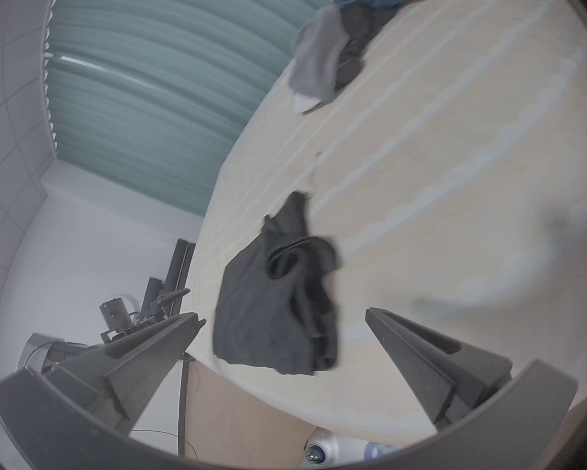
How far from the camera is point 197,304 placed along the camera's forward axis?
624mm

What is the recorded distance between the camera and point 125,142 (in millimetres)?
1408

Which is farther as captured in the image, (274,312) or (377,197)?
(274,312)

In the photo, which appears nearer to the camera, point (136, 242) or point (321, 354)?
point (321, 354)

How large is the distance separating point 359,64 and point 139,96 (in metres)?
1.985

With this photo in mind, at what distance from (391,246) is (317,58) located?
32.1cm

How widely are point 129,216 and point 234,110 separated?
6.533 feet

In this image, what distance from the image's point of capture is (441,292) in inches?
4.01

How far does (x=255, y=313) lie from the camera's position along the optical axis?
250 millimetres

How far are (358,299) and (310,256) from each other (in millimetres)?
69

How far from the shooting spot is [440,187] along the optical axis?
0.119 m

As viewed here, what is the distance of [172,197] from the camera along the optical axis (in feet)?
7.260

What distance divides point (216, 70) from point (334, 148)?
1.559 m

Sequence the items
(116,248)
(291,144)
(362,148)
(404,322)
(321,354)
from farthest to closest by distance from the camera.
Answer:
(116,248), (291,144), (362,148), (321,354), (404,322)

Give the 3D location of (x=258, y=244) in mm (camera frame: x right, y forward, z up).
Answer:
(-62, 326, -17)

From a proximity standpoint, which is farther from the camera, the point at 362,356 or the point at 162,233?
the point at 162,233

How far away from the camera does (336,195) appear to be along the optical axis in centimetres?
21.7

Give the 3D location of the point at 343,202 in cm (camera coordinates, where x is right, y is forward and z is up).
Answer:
(5.8, 20.4, 3.6)

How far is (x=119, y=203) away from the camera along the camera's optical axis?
1.851 m

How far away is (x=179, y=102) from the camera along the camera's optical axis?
1.206 meters

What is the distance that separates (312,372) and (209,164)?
84.29 inches

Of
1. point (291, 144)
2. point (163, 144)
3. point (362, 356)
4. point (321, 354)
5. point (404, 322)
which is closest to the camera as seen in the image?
point (404, 322)

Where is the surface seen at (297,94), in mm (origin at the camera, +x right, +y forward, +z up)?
(13, 338, 307)
